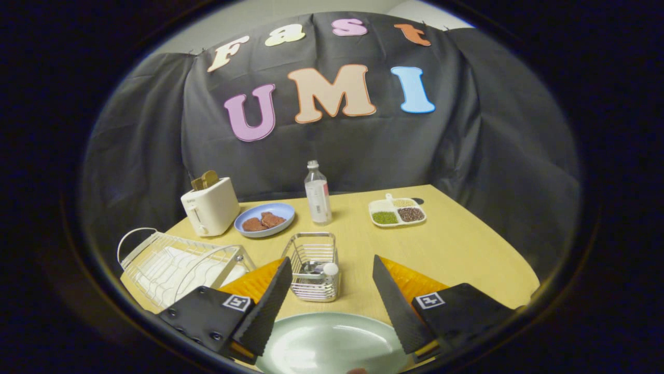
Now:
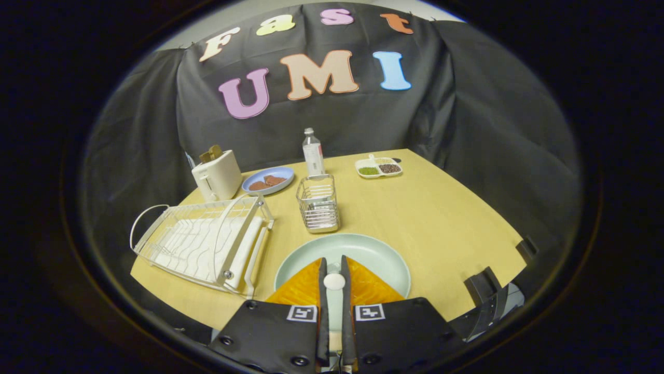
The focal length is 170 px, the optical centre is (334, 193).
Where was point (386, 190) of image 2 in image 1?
[405, 245]
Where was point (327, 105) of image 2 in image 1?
[339, 130]
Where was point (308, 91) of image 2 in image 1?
[318, 113]
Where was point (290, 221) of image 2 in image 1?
hidden
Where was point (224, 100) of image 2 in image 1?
[229, 118]
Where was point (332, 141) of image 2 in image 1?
[344, 173]
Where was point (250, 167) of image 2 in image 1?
[251, 197]
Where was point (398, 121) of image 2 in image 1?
[421, 151]
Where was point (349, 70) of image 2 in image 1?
[365, 88]
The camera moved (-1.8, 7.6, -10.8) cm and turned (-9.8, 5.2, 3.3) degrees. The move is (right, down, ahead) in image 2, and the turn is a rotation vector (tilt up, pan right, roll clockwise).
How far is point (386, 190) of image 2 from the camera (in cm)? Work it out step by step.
Same point in image 1: (405, 245)
Lens distortion: too large to triangulate
Depth ≈ 49.0 cm
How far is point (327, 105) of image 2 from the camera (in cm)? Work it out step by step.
Same point in image 1: (339, 130)
Lens distortion: too large to triangulate
Depth ≈ 71.5 cm
